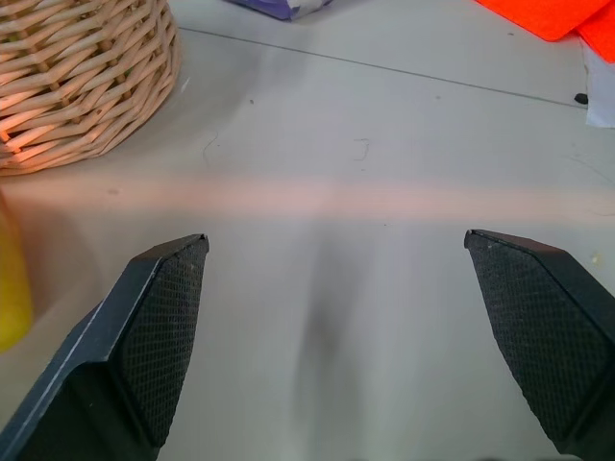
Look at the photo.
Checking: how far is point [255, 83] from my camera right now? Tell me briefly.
About 9.5 inches from the camera.

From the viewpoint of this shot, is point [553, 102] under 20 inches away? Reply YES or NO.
YES

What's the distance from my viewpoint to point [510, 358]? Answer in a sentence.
I'd say 3.2 inches.

